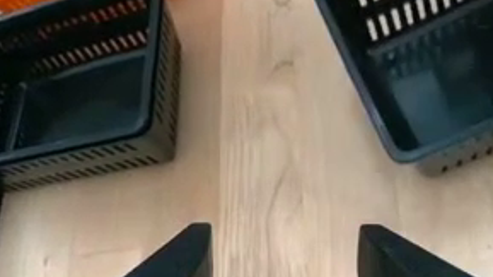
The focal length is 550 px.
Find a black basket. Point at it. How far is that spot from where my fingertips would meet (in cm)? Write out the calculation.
Where the fingertips would meet: at (284, 258), depth ≈ 11.0 cm
Black basket: at (60, 101), depth ≈ 38.9 cm
Ahead = object depth − fingertip depth = 38.9 − 11.0 = 27.9 cm
Right of the fingertips ≈ -13.2 cm
Down from the fingertips ≈ -6.1 cm
Straight-line distance = √(ahead² + right² + down²) = √(27.9² + (-13.2)² + (-6.1)²) = 31.5 cm
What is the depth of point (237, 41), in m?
0.36
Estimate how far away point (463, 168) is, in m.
0.27
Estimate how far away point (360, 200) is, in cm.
27.7
